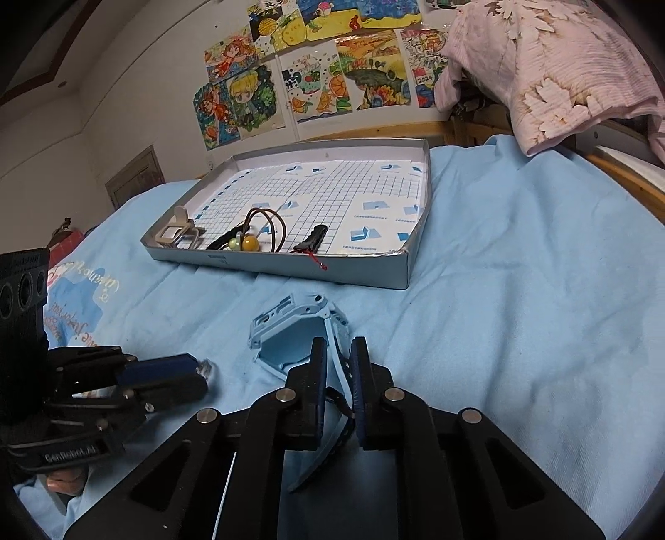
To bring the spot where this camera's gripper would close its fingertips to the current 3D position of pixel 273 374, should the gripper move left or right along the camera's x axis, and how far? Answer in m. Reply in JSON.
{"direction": "left", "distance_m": 0.034}

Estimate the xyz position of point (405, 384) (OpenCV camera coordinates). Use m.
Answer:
(0.029, 0.042, 0.095)

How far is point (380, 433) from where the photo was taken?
6.3 cm

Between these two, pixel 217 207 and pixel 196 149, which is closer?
pixel 217 207

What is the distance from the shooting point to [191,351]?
0.510 feet

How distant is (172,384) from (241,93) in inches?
51.82

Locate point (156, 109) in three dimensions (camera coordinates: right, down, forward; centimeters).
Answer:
(-110.6, -107.1, 102.5)

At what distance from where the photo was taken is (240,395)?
12.4 cm

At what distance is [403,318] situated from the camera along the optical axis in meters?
0.13

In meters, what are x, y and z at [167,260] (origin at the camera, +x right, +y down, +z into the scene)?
(-0.212, -0.027, 0.276)

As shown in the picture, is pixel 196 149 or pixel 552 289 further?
pixel 196 149

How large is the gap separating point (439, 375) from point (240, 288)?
0.17 meters

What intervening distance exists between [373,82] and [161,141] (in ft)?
4.28

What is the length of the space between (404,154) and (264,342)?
12.35 inches

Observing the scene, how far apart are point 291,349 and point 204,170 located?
1489 millimetres

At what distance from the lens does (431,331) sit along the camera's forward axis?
0.11m

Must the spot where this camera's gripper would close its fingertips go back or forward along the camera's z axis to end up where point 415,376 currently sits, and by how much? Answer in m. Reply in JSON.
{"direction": "back", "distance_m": 0.035}

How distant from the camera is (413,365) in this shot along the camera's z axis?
0.10 m

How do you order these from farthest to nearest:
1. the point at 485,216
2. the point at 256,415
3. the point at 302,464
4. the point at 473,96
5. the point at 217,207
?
the point at 473,96
the point at 217,207
the point at 485,216
the point at 302,464
the point at 256,415

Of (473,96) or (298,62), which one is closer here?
(473,96)

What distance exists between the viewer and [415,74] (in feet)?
2.43

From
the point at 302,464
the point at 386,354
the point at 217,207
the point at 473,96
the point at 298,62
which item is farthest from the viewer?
the point at 298,62

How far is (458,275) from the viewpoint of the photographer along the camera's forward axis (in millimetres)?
136

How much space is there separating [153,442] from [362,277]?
17.8 centimetres

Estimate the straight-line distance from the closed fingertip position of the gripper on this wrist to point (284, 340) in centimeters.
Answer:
2.9

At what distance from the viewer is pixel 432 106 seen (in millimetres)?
814

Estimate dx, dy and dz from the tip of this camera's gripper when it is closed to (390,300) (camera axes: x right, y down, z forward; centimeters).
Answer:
(3.3, -2.5, 2.6)
